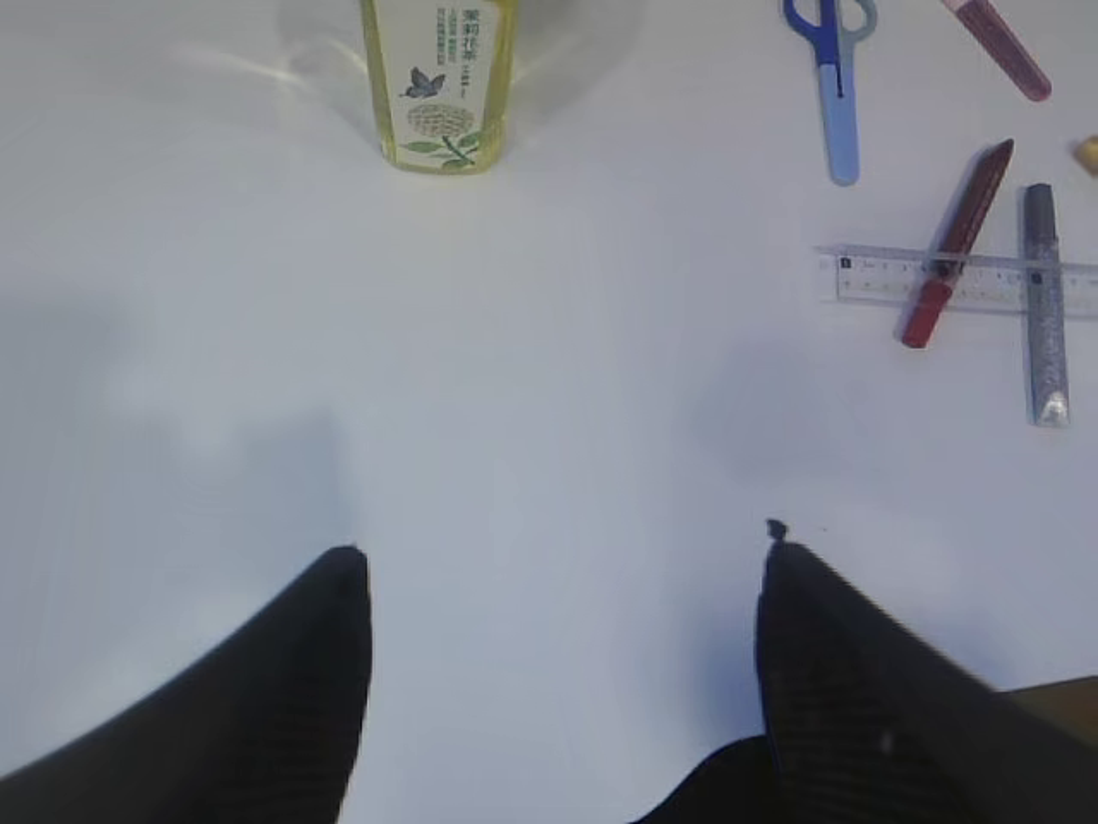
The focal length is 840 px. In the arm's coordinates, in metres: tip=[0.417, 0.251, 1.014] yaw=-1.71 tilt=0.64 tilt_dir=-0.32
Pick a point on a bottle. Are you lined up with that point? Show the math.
Bottle: pixel (436, 52)
Where the gripper would land, going straight down: (476, 610)
Gap right in the picture ≈ -0.027 m
Gap up in the picture ≈ 0.206 m
Picture right, in the arm's axes = (cos(yaw), sin(yaw)) = (cos(-1.71), sin(-1.71)) = (-0.139, -0.990)
Picture up, in the arm's axes = (-sin(yaw), cos(yaw)) = (0.990, -0.139)
Move = gap right × picture right + gap up × picture up = -0.027 × (-0.139, -0.990) + 0.206 × (0.990, -0.139) = (0.208, -0.002) m
New position = tip + move = (0.417, 0.251) + (0.208, -0.002) = (0.625, 0.249) m
Distance to move = √(0.208² + (-0.002)²) = 0.208 m
Lined up (within 0.02 m)? 0.208 ≥ 0.02, so no
